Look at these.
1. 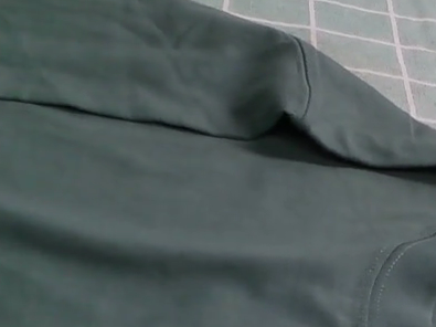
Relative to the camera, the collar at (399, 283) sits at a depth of 36.3 cm.
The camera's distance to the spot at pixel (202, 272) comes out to 35.5 cm.
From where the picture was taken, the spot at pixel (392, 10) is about 57.9 cm away.
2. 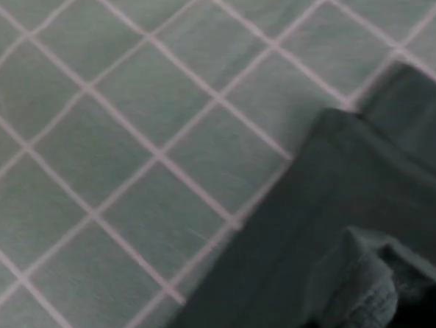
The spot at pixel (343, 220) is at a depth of 27.9 cm.
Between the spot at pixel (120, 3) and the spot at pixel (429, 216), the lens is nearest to the spot at pixel (429, 216).
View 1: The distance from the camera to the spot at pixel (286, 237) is 37.8 cm.
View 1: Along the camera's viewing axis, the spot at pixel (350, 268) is 36.7 cm out.
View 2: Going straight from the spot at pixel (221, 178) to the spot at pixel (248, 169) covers 1.2 cm.
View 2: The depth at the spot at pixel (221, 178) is 30.5 cm.
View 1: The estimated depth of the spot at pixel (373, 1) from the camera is 58.4 cm.
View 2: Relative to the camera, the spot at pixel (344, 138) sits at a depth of 29.2 cm.
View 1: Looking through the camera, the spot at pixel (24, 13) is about 47.9 cm away.
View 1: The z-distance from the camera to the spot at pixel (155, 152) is 41.4 cm.
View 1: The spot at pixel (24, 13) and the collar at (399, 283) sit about 22.4 cm from each other.
